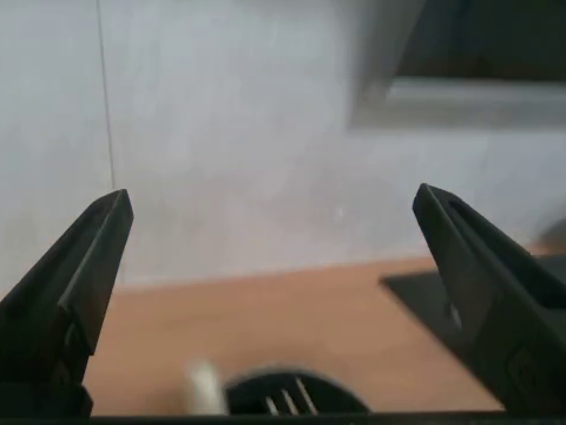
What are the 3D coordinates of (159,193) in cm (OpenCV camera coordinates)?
(-22.3, -3.5, 67.7)

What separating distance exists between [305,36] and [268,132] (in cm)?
17.5

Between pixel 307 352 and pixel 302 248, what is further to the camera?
pixel 302 248

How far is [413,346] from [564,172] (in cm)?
74.6

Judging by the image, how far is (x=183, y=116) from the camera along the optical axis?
0.64 m

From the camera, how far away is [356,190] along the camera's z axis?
2.791 ft

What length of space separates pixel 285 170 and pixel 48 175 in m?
0.42

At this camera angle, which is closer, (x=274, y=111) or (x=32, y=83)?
(x=32, y=83)

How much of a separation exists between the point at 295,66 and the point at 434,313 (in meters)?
0.56

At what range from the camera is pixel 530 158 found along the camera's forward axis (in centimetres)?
103.8

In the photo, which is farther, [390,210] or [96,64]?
[390,210]

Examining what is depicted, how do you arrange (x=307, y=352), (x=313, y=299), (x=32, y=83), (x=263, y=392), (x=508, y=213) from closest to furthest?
(x=263, y=392) → (x=32, y=83) → (x=307, y=352) → (x=313, y=299) → (x=508, y=213)

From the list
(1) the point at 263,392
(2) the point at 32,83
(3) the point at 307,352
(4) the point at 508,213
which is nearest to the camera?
(1) the point at 263,392

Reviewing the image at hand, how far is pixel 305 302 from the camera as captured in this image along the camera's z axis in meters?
0.79

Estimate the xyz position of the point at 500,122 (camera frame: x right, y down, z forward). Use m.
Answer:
(0.500, -0.209, 0.941)

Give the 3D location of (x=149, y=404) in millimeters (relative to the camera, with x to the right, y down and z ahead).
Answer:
(-180, 258, 498)

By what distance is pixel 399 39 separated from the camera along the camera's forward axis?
0.72 m

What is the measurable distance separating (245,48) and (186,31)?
100mm

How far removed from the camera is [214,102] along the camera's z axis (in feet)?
2.13

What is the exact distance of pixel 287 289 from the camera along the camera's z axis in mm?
821

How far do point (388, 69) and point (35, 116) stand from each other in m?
0.59

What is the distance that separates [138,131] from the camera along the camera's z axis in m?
0.62

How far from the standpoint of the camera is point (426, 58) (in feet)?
1.84
